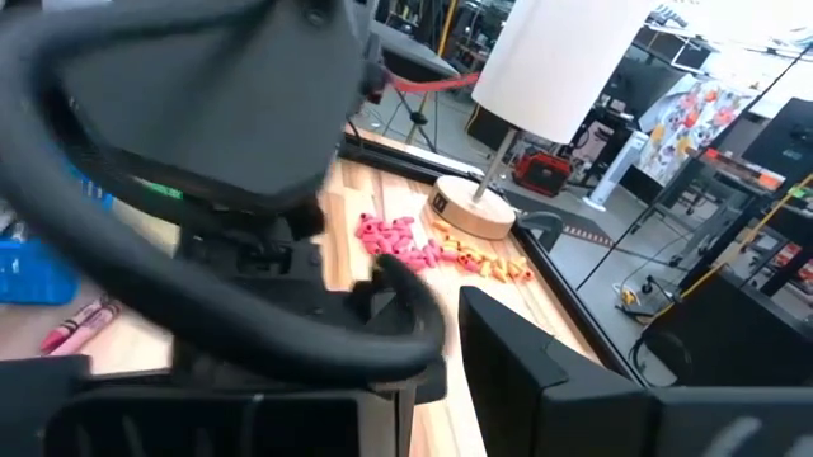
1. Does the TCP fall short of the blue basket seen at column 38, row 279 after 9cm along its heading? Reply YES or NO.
YES.
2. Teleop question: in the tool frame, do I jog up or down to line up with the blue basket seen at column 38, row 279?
Down.
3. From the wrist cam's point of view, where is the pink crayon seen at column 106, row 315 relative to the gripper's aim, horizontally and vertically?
Left 20.6cm and down 9.0cm.
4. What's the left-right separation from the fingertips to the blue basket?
Left 23.9cm.
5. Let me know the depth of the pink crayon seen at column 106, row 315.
26.7cm.
